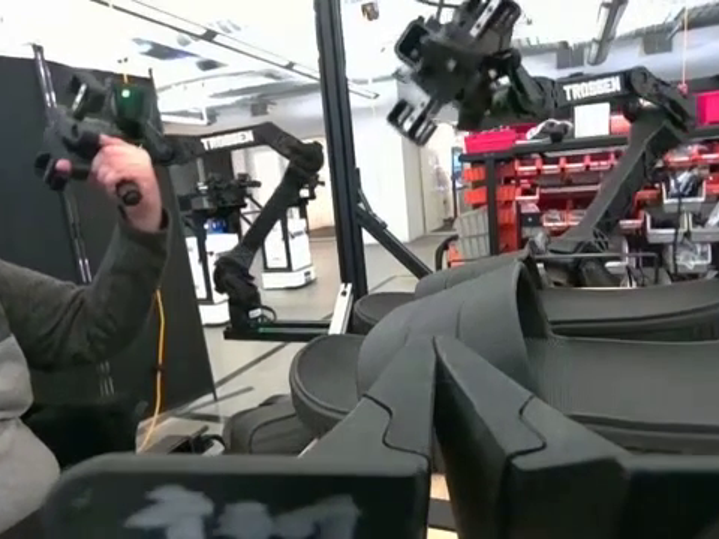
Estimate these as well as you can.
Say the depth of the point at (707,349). Roughly 21 cm.
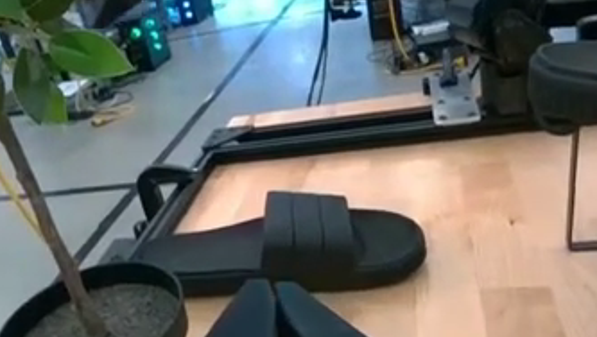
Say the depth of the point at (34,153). Roughly 363 cm.
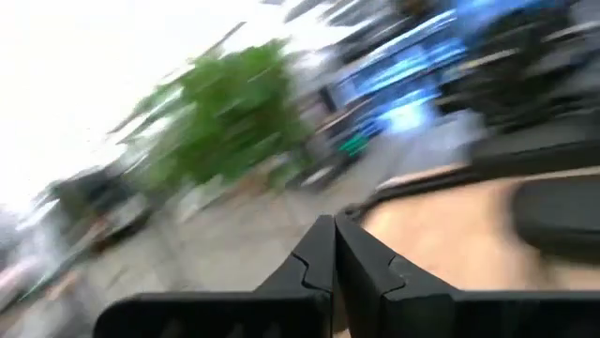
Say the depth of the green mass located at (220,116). Roughly 33 cm.
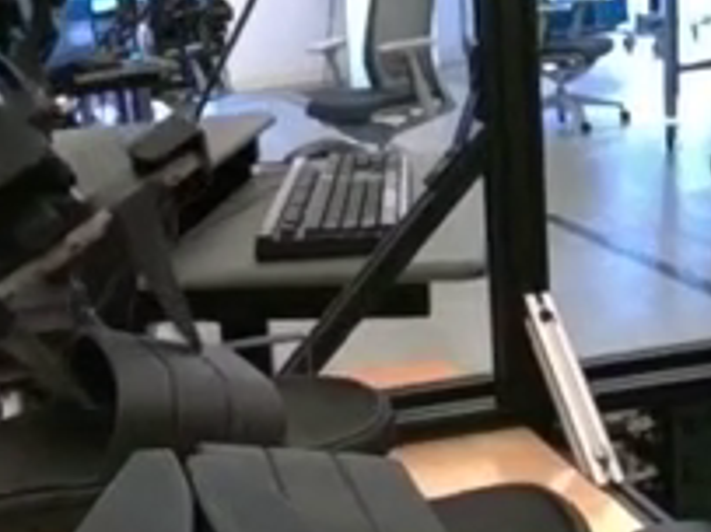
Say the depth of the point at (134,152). Roughly 53 cm.
